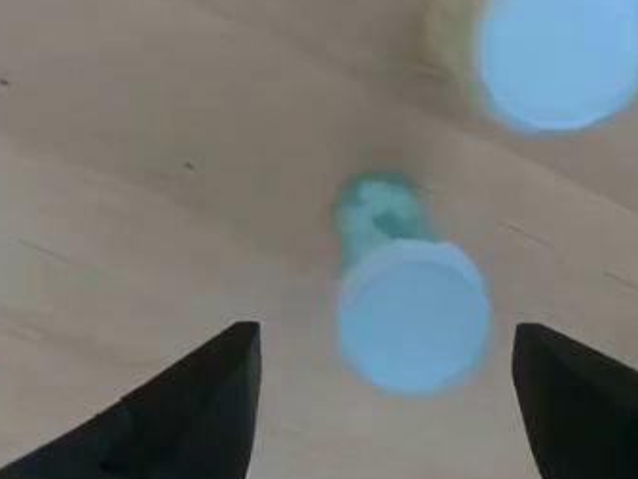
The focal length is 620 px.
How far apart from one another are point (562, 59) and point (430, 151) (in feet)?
0.223

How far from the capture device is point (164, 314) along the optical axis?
0.169 m

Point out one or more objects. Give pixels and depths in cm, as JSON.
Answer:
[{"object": "green bottle", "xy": [403, 287], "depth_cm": 9.8}, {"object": "yellowish bottle", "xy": [551, 38], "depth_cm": 8.3}]

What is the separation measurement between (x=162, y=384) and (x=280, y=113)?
0.087 metres

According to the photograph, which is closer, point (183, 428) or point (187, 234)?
point (183, 428)

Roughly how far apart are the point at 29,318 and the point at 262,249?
0.068 meters

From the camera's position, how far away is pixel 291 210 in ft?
0.517

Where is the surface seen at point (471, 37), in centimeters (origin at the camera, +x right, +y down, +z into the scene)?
(2.2, -2.9, 8.6)

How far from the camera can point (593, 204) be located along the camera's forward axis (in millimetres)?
156

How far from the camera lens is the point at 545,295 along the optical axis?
16.5cm

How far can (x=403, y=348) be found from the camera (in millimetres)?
102

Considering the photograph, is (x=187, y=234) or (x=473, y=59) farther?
(x=187, y=234)

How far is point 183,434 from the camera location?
0.066 metres

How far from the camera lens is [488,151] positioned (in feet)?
0.497

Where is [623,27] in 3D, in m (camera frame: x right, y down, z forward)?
(0.042, -0.029, 0.083)

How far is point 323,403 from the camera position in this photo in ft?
0.585

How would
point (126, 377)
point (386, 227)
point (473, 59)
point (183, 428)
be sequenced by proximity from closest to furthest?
1. point (183, 428)
2. point (473, 59)
3. point (386, 227)
4. point (126, 377)

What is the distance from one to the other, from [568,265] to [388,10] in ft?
0.267
